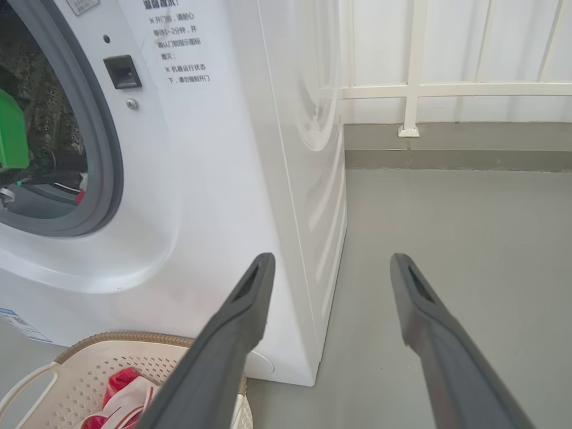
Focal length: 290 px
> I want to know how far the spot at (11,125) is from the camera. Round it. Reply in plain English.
The spot at (11,125) sits about 26cm away.
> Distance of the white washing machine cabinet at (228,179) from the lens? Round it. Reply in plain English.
Approximately 22cm.
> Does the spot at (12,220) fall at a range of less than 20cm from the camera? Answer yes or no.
No
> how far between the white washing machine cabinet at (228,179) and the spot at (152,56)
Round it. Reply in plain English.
approx 9cm
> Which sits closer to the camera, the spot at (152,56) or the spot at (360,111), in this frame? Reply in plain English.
It's the spot at (152,56).
